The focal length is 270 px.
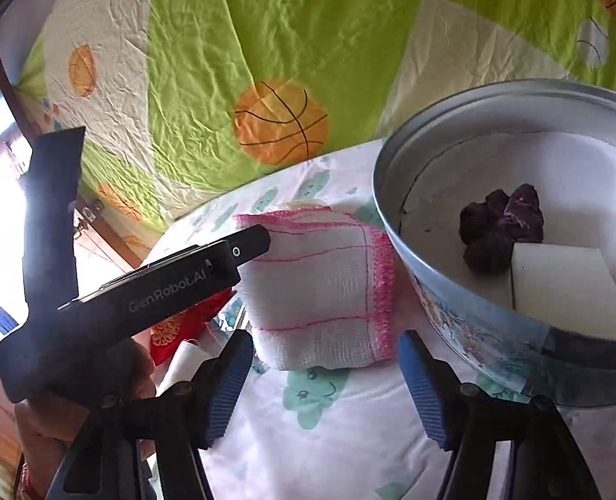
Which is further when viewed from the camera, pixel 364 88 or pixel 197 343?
pixel 364 88

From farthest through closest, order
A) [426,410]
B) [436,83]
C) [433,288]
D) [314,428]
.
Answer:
[436,83], [314,428], [433,288], [426,410]

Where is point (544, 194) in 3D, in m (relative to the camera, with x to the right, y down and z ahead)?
(0.178, -0.045, 0.145)

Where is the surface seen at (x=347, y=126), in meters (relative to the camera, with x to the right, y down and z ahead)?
(0.052, -0.172, 0.348)

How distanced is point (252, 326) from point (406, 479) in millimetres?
129

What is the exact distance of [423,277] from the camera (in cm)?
10.2

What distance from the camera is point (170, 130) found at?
403 mm

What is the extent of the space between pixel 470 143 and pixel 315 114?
0.678 ft

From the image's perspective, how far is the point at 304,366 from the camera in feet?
0.511

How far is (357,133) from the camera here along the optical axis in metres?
0.356

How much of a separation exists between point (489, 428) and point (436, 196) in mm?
187

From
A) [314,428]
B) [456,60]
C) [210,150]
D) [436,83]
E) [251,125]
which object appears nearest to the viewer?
[314,428]

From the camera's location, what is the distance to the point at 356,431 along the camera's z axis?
12.0 cm

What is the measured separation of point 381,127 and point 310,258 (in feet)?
0.845

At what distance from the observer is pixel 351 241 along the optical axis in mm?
177

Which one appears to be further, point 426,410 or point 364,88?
point 364,88

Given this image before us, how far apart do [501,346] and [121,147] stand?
2.210ft

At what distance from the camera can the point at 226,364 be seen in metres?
0.093

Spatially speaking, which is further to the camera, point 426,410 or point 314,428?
point 314,428

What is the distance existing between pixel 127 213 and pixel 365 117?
695 millimetres

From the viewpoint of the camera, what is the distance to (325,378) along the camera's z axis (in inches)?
6.06

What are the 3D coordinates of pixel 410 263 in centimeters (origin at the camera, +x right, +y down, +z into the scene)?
(4.2, 0.5, 10.8)

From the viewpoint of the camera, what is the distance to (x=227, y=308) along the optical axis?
9.19 inches
